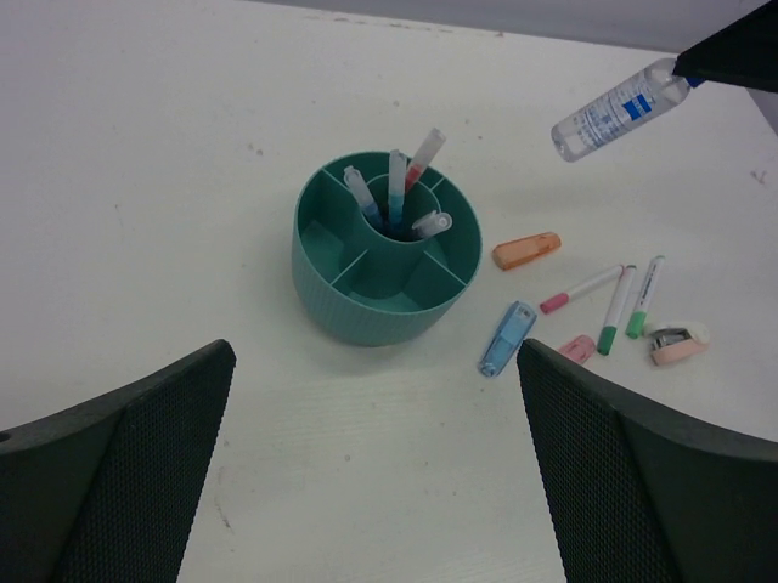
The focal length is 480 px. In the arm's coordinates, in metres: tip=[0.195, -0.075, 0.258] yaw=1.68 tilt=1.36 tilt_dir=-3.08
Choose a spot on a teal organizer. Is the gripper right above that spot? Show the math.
Teal organizer: pixel (373, 288)
Going straight down, the gripper lands at: (306, 483)
Offset right in the image ≈ 0.038 m
Offset up in the image ≈ 0.148 m
Image right, in the arm's axes = (cos(yaw), sin(yaw)) = (cos(1.68), sin(1.68)) = (-0.109, 0.994)
Image up, in the arm's axes = (-sin(yaw), cos(yaw)) = (-0.994, -0.109)
Move = offset right × image right + offset up × image up = 0.038 × (-0.109, 0.994) + 0.148 × (-0.994, -0.109) = (-0.151, 0.022) m
Target = tip + move = (0.195, -0.075) + (-0.151, 0.022) = (0.044, -0.053) m
Length of the move = √((-0.151)² + 0.022²) = 0.153 m
Lined up (within 0.02 m)? 0.153 ≥ 0.02, so no
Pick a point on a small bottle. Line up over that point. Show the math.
Small bottle: pixel (652, 91)
Going straight down, the gripper lands at: (306, 483)
Offset right in the image ≈ 0.192 m
Offset up in the image ≈ 0.223 m
Image right, in the arm's axes = (cos(yaw), sin(yaw)) = (cos(1.68), sin(1.68)) = (-0.109, 0.994)
Image up, in the arm's axes = (-sin(yaw), cos(yaw)) = (-0.994, -0.109)
Move = offset right × image right + offset up × image up = 0.192 × (-0.109, 0.994) + 0.223 × (-0.994, -0.109) = (-0.243, 0.167) m
Target = tip + move = (0.195, -0.075) + (-0.243, 0.167) = (-0.048, 0.092) m
Length of the move = √((-0.243)² + 0.167²) = 0.295 m
Lined up already (within 0.02 m)? 0.295 ≥ 0.02, so no
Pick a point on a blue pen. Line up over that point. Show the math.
Blue pen: pixel (517, 322)
Going straight down, the gripper lands at: (306, 483)
Offset right in the image ≈ 0.183 m
Offset up in the image ≈ 0.147 m
Image right, in the arm's axes = (cos(yaw), sin(yaw)) = (cos(1.68), sin(1.68)) = (-0.109, 0.994)
Image up, in the arm's axes = (-sin(yaw), cos(yaw)) = (-0.994, -0.109)
Move = offset right × image right + offset up × image up = 0.183 × (-0.109, 0.994) + 0.147 × (-0.994, -0.109) = (-0.166, 0.166) m
Target = tip + move = (0.195, -0.075) + (-0.166, 0.166) = (0.029, 0.091) m
Length of the move = √((-0.166)² + 0.166²) = 0.235 m
Lined up already (within 0.02 m)? 0.235 ≥ 0.02, so no
